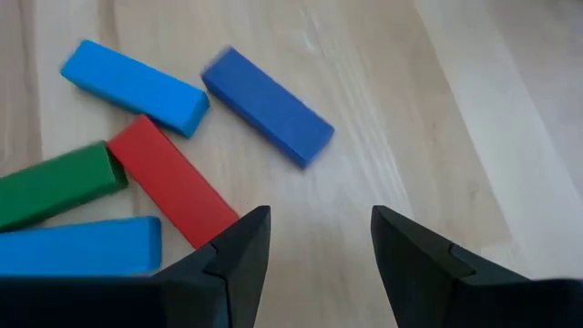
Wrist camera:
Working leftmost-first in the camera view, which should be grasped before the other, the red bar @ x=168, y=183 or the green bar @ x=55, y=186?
The green bar.
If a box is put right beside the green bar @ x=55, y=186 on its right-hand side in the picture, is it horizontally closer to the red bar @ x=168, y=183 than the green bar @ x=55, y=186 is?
Yes.
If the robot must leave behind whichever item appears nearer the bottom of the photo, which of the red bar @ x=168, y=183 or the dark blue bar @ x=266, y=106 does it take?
The dark blue bar.
